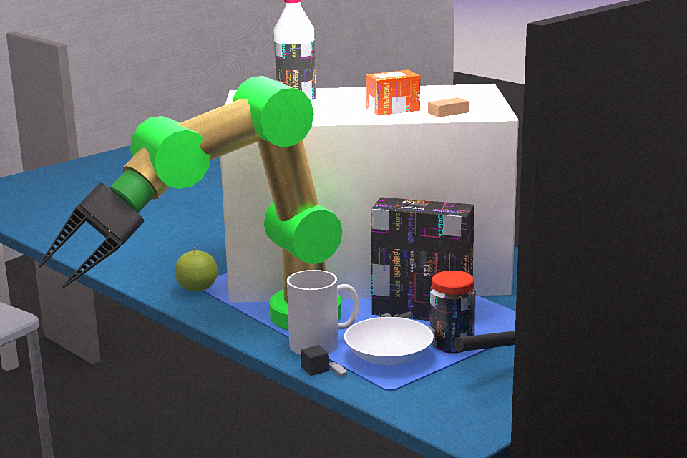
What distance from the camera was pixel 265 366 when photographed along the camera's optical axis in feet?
5.75

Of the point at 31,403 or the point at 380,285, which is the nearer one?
the point at 380,285

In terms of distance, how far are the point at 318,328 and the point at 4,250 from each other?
304.1 cm

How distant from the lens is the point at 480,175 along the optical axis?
6.200 ft

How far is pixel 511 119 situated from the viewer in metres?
1.87

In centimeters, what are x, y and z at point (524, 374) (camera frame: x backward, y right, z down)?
(-134.7, 21.7, 17.5)

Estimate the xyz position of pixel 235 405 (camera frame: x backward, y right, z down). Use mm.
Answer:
(-3375, -325, 532)

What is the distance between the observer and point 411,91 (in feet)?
6.28

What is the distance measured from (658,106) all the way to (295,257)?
26.00 inches

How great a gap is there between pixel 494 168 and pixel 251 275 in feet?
1.49

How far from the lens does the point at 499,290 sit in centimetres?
196.5

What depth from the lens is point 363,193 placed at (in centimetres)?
189.6

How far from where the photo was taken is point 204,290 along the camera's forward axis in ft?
6.61

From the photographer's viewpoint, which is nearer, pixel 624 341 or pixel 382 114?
pixel 624 341

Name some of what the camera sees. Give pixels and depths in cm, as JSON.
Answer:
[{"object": "block", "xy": [315, 360], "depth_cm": 170.0}, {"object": "USB stick", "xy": [338, 369], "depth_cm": 170.3}]

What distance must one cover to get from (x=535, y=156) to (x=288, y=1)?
782 mm

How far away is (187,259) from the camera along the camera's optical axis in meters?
1.98

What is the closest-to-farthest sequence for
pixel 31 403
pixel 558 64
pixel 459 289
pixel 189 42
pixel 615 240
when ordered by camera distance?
pixel 558 64, pixel 615 240, pixel 459 289, pixel 31 403, pixel 189 42
